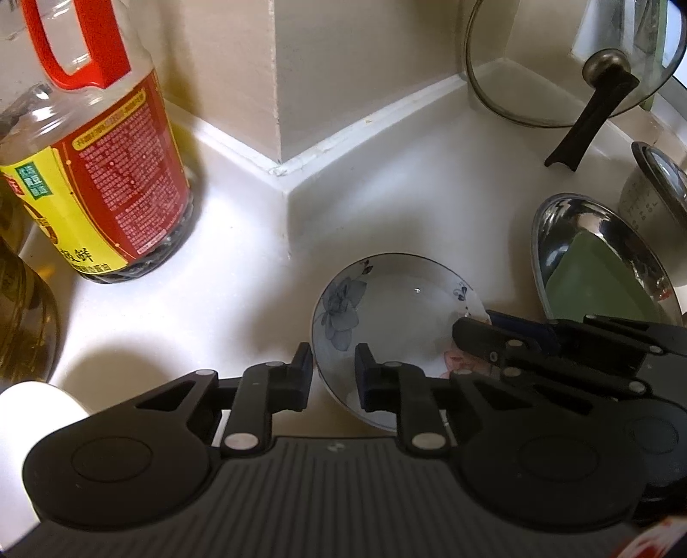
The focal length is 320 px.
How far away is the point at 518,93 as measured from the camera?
38.7 cm

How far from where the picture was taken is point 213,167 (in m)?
0.204

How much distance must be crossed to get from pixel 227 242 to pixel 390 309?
0.118 m

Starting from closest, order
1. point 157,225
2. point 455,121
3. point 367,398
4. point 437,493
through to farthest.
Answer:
point 437,493 → point 367,398 → point 157,225 → point 455,121

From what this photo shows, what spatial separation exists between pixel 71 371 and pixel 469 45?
1.397 ft

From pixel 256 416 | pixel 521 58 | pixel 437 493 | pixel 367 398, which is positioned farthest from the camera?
pixel 521 58

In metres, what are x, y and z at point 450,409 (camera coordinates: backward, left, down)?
(-0.087, -0.036, 0.044)

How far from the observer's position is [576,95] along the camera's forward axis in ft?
1.101

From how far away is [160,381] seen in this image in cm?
15.7

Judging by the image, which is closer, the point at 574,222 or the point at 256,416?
the point at 256,416

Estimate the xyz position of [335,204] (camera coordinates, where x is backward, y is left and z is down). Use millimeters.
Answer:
(-216, -1, -44)

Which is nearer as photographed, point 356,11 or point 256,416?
point 256,416

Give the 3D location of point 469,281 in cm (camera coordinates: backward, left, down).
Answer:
(-20.6, -9.3, 0.9)

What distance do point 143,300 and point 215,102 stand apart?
136 millimetres

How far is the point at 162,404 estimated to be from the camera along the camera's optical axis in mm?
74

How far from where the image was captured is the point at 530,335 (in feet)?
0.460

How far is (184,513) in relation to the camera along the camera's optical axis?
1.43 inches

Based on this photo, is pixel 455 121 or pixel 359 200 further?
pixel 455 121

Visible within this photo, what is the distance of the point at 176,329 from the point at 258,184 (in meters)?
0.101

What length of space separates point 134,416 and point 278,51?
0.477ft

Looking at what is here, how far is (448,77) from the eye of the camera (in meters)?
0.267

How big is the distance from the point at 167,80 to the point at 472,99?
329 millimetres

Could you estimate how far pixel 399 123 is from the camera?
8.73 inches
